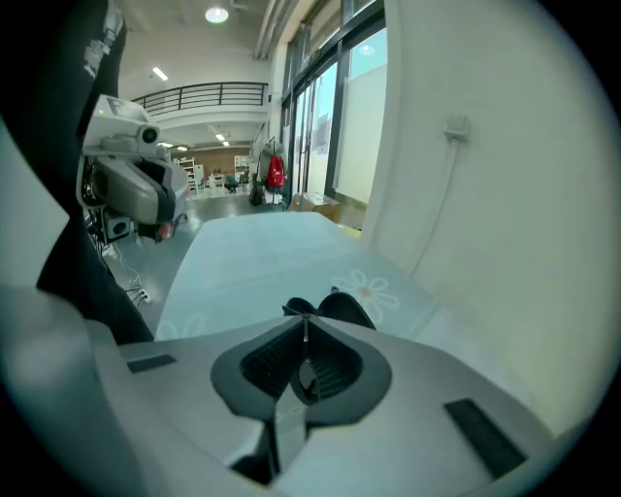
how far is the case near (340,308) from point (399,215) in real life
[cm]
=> Just about 55.9 centimetres.
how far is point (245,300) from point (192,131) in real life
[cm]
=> Just about 595.0 centimetres.
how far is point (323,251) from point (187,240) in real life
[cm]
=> Just about 254.2 centimetres.
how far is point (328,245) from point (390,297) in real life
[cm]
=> Just about 25.1 centimetres.
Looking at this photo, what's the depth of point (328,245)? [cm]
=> It's 48.1 centimetres away.
